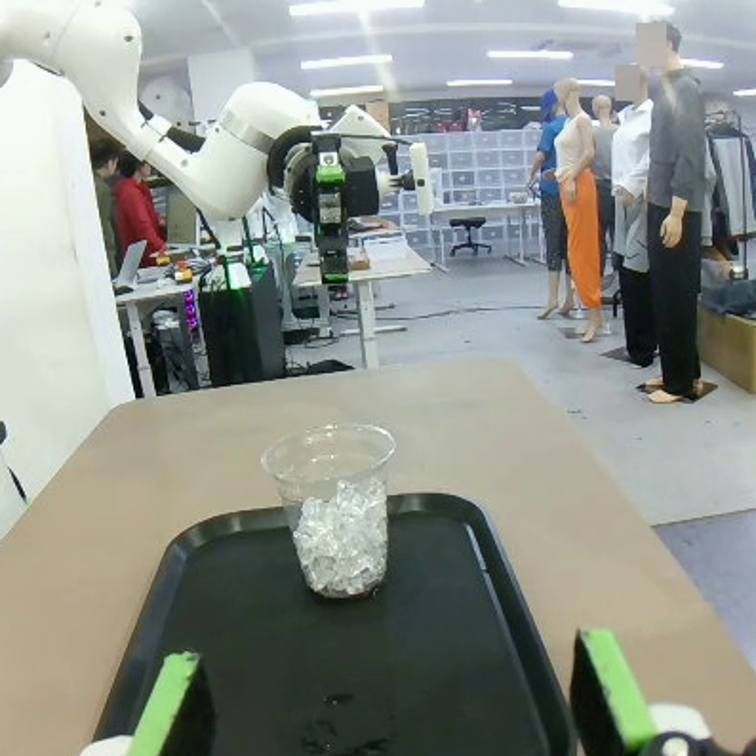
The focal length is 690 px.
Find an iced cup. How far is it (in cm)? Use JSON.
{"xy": [338, 511], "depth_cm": 42.6}
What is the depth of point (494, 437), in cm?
68.1
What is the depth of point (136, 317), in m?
3.14
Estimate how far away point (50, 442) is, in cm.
195.9
